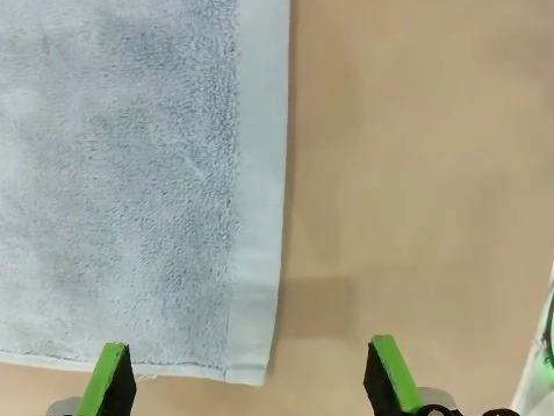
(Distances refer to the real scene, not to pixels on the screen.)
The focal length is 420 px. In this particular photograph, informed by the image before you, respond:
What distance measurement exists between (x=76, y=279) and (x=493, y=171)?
0.184m

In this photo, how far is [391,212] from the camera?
0.165 meters

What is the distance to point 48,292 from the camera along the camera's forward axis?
0.165m

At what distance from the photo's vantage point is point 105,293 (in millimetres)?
166

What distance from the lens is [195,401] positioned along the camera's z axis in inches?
7.17

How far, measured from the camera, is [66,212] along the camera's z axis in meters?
0.157

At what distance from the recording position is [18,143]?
148 millimetres

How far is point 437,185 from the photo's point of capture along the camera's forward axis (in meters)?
0.163

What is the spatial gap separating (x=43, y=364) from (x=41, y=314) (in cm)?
2.9

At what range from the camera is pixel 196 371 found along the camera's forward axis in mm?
178

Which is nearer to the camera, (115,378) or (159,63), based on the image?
(115,378)

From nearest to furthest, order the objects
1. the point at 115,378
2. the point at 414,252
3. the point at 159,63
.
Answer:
the point at 115,378 → the point at 159,63 → the point at 414,252

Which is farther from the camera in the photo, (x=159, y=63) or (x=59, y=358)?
(x=59, y=358)

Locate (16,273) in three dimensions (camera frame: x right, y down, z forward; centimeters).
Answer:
(-11.6, 2.8, 16.2)

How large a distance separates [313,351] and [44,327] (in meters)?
0.124

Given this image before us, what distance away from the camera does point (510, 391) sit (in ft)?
0.637

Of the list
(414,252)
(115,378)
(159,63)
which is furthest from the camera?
(414,252)

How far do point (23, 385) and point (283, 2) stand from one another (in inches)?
8.49

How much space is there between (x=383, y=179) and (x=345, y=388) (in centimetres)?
9.9

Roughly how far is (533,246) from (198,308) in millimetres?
157

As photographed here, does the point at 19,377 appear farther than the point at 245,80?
Yes

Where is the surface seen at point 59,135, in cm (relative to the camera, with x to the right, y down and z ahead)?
(-8.5, -3.0, 14.9)

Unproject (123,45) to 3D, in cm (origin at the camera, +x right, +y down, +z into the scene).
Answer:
(-5.6, -6.2, 14.3)
